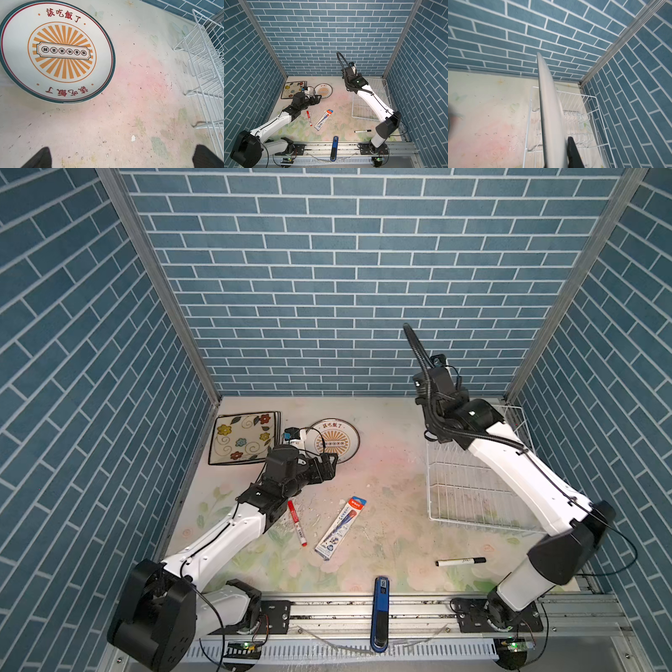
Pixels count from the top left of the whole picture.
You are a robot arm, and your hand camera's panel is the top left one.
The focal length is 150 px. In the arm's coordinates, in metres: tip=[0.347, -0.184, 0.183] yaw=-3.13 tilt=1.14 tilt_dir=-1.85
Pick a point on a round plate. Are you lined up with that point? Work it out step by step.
Round plate: at (55, 51)
Going straight down, the gripper lands at: (55, 166)
Offset right in the image ≈ -0.038 m
Offset up in the image ≈ 0.170 m
Image right, in the arm's axes = (cos(yaw), sin(yaw)) = (cos(-3.13), sin(-3.13)) = (-1.000, -0.012)
Image up, in the arm's axes = (-sin(yaw), cos(yaw)) = (0.012, -1.000)
Move = offset right × image right + offset up × image up = -0.038 × (-1.000, -0.012) + 0.170 × (0.012, -1.000) = (0.040, -0.170) m
New position = tip + move = (0.347, -0.184) + (0.040, -0.170) = (0.387, -0.354) m
Length of the move = √(0.040² + (-0.170)²) = 0.175 m
Lined up (within 0.02 m)? 0.175 ≥ 0.02, so no
